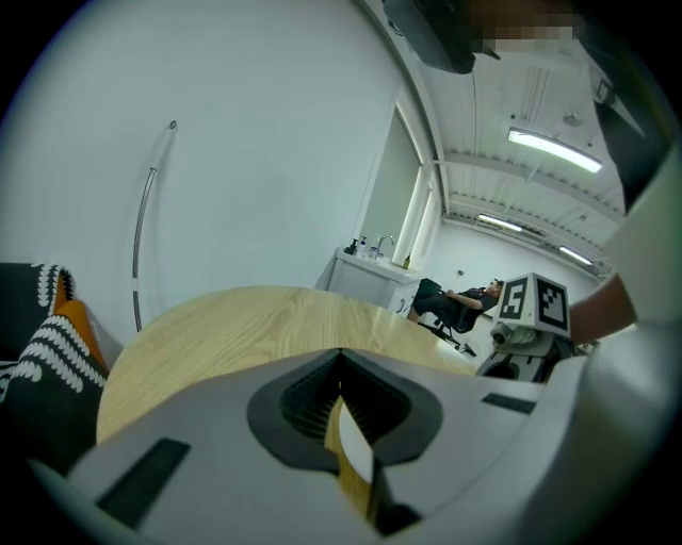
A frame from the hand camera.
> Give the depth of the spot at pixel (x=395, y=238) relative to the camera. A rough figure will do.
Its depth is about 2.4 m.
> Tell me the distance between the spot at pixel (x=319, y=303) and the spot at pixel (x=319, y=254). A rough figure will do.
roughly 0.6 m
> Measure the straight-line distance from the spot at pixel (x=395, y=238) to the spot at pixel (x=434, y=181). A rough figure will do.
Approximately 1.8 m.
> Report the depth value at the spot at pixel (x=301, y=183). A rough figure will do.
I'd say 0.7 m.
